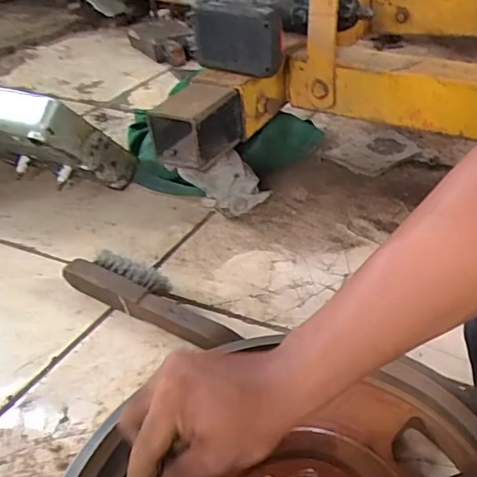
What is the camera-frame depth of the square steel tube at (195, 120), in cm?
62.6
